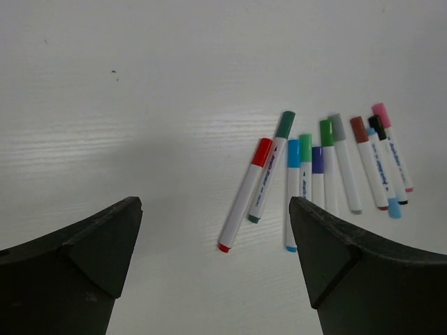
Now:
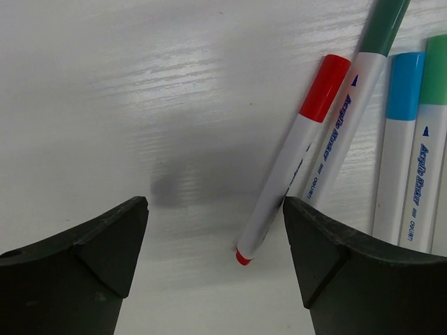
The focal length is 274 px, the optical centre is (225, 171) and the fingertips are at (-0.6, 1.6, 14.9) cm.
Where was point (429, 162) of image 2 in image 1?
[307, 188]
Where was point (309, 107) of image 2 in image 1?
[257, 160]
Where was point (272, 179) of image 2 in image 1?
[242, 194]
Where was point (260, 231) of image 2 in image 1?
[236, 229]
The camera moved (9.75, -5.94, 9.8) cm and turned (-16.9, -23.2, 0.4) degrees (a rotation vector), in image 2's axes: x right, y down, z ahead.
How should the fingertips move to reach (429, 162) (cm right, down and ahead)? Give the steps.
In image 1: (307, 188)
Lens distortion: small
With the camera's turn undone = (307, 188) rotated by (16.9, 23.2, -0.4) degrees = (460, 97)
Shift in y = 97 - 162 = -65 px
Pixels from centre = 97 - 171 = -74 px
Depth = (focal length × move down - pixels from centre × move ahead) / shift = (274 × (-5.94) - (-74) × 9.8) / (-65) = (-1627.56 - (-725.2)) / (-65) = -902.36 / (-65) = 13.9 cm
Right of the camera ≈ 10.5 cm
Down from the camera ≈ -0.5 cm
From the fingertips = (right, down, depth) - fingertips = (10.5, -0.5, 13.9) - (-0.6, 1.6, 14.9) = (11.1, -2.1, -1.0) cm
Between the fingers? no
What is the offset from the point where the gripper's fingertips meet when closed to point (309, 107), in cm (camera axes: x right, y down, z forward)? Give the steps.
In image 1: (257, 160)
Lens distortion: small
With the camera's turn undone = (257, 160) rotated by (16.9, 23.2, -0.4) degrees = (389, 65)
Shift in x = 389 - 309 = 80 px
Pixels from centre = 389 - 225 = 164 px
Depth = (focal length × move right - pixels from centre × move ahead) / shift = (274 × 9.75 - 164 × 9.8) / 80 = (2671.5 - 1607.2) / 80 = 1064.3 / 80 = 13.3 cm
Right of the camera = (x - centre x) × depth / focal length = (309 - 225) × 13.3 / 274 = 4.1 cm
Down from the camera = (y - centre y) × depth / focal length = (107 - 171) × 13.3 / 274 = -3.1 cm
From the fingertips = (right, down, depth) - fingertips = (4.1, -3.1, 13.3) - (-0.6, 1.6, 14.9) = (4.7, -4.7, -1.6) cm
Between the fingers? no
